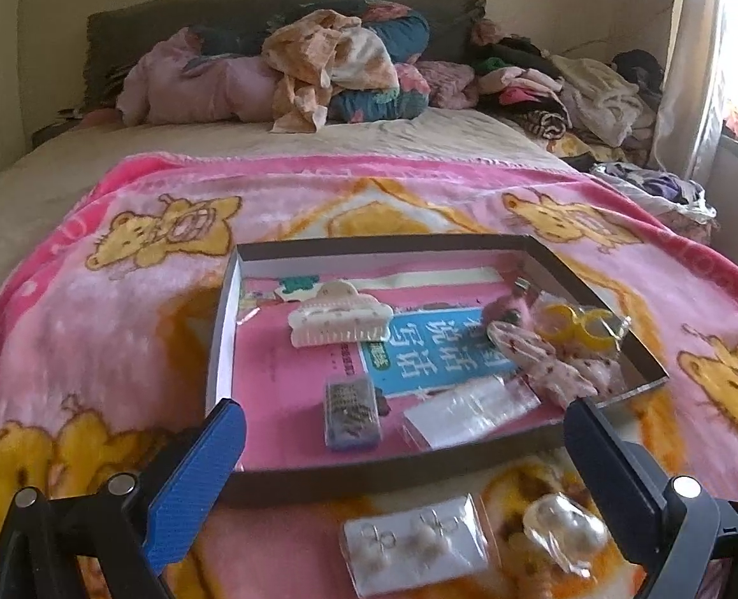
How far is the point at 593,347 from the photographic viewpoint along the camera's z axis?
0.253m

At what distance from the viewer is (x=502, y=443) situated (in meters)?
0.190

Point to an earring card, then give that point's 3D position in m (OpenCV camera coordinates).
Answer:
(416, 544), at (0.020, 0.116, 0.159)

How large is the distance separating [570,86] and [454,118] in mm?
695

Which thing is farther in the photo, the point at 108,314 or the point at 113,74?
the point at 113,74

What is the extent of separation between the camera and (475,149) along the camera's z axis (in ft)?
2.982

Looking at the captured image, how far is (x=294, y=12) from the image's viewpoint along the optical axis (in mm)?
1228

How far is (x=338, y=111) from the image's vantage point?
1.075m

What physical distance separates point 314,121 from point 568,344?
93.2 cm

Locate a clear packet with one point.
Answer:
(470,410)

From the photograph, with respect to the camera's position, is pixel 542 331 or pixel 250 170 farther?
pixel 250 170

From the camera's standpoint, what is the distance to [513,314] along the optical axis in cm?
28.0

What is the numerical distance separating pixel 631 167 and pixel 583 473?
180.2cm

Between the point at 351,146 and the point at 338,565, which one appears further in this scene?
the point at 351,146

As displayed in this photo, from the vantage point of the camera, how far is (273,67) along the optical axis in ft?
3.346

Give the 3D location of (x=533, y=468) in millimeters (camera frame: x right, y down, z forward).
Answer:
(97, 103, 207)

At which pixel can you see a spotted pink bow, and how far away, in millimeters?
[556,366], 222 millimeters

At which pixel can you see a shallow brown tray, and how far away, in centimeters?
(378, 480), 18.4 centimeters

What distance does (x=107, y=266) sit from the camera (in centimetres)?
37.5

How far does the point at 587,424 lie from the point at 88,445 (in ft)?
0.886

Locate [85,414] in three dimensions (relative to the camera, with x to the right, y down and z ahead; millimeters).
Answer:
(-201, 80, 215)
